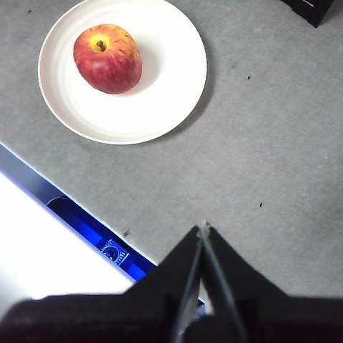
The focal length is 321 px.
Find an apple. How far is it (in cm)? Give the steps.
Position in the image: (108, 58)
Opposite edges: (80, 73), (136, 45)
Size in the image = √((136 - 80)² + (73 - 45)²) = 63 px
True size ≈ 6.9 cm
Distance from the camera = focal length · true size / size in the image = 321 · 6.9 / 63 = 35.2 cm
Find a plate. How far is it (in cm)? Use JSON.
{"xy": [166, 79], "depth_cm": 40.8}
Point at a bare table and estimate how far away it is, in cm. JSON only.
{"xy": [315, 164], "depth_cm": 39.8}
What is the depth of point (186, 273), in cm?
8.9
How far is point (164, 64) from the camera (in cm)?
41.2
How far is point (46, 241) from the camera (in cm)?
36.7
